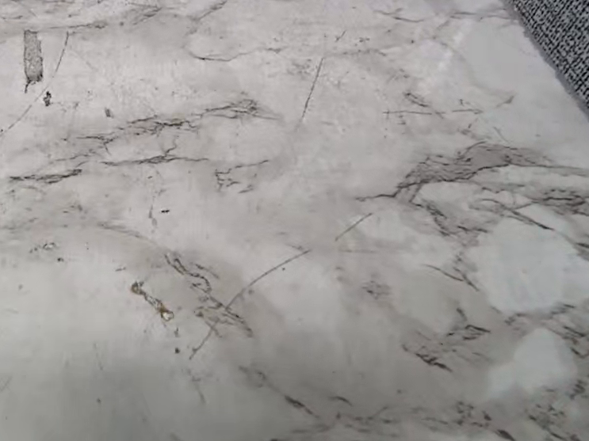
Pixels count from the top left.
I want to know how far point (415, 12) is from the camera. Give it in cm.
The camera is 36.0 cm from point (415, 12).
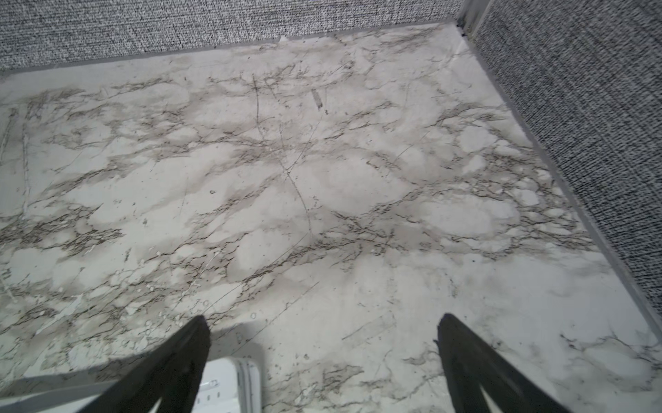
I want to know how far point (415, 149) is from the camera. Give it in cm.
The camera is 33.6 cm from point (415, 149).
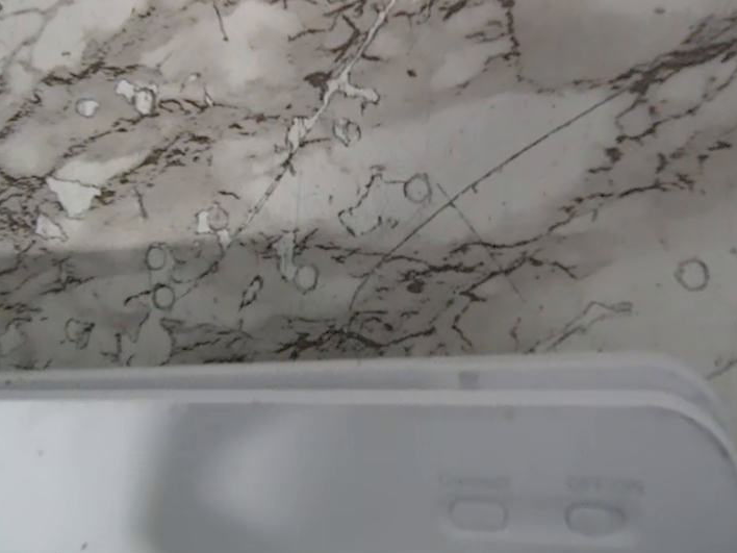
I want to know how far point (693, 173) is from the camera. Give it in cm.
The camera is 12.9 cm from point (693, 173).
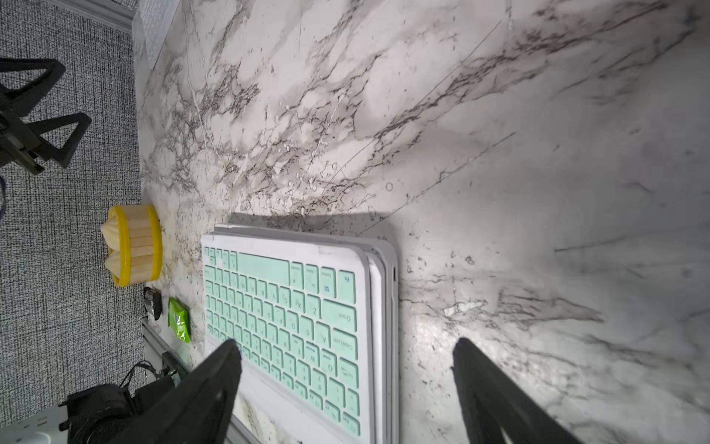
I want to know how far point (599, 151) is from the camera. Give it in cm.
The camera is 10.9 cm from point (599, 151).
